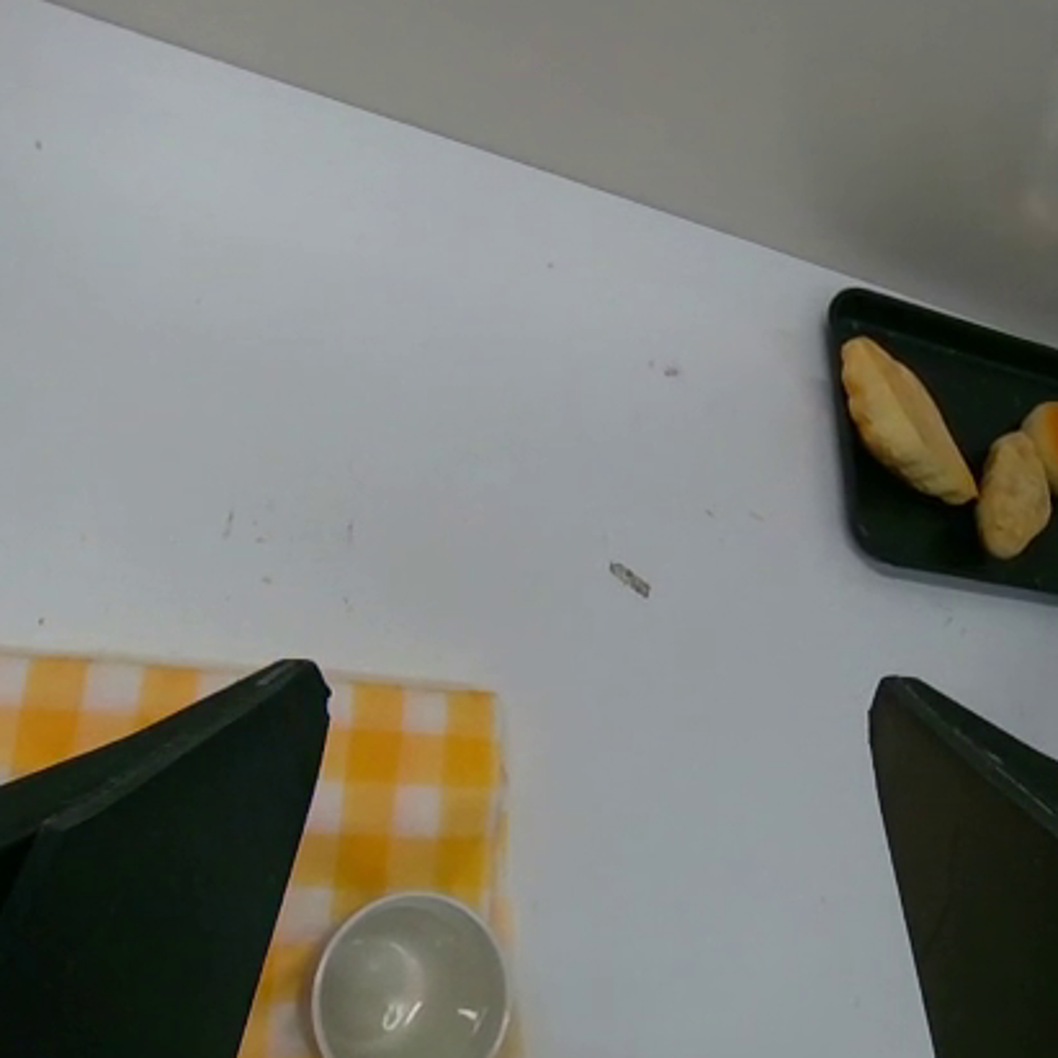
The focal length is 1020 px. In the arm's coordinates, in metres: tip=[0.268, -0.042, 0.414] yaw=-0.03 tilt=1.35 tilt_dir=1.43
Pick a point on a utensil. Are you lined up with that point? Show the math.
Utensil: at (413, 976)
Where the gripper would land if it went straight down: (259, 936)
Offset right in the picture ≈ 0.060 m
Offset up in the picture ≈ -0.019 m
Picture right, in the arm's axes = (cos(yaw), sin(yaw)) = (cos(-0.03), sin(-0.03)) = (1.000, -0.030)
Picture up, in the arm's axes = (-sin(yaw), cos(yaw)) = (0.030, 1.000)
Move = offset right · picture right + offset up · picture up = 0.060 · (1.000, -0.030) + (-0.019) · (0.030, 1.000) = (0.059, -0.021) m
Target = tip + move = (0.268, -0.042) + (0.059, -0.021) = (0.327, -0.063) m
Distance to move = √(0.059² + (-0.021)²) = 0.063 m
Lined up (within 0.02 m)? 0.063 ≥ 0.02, so no
